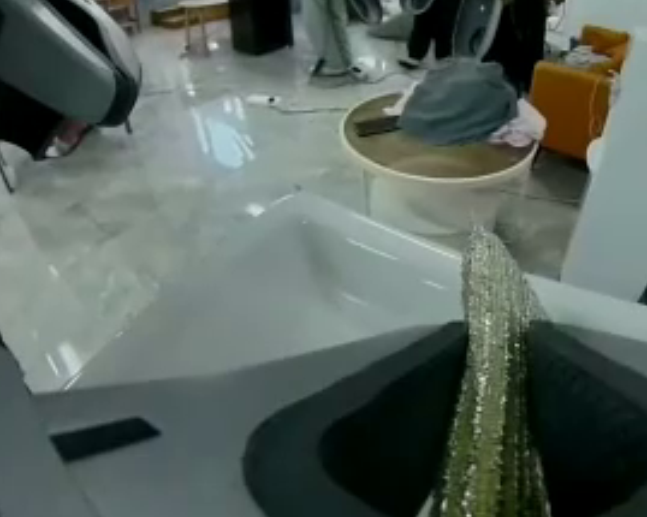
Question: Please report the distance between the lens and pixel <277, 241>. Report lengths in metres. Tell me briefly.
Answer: Pixel <277, 241> is at a depth of 0.241 metres.

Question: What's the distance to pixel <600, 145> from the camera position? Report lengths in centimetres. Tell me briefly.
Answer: The camera sees pixel <600, 145> at a depth of 78.2 centimetres.

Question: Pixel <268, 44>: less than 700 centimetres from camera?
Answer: Yes.

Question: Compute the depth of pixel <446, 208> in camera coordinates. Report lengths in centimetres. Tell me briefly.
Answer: The range from the camera to pixel <446, 208> is 105.0 centimetres.

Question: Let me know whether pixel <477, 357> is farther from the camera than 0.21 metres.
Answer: No.

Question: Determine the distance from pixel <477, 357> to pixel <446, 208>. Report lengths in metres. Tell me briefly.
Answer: distance from pixel <477, 357> to pixel <446, 208> is roughly 1.009 metres

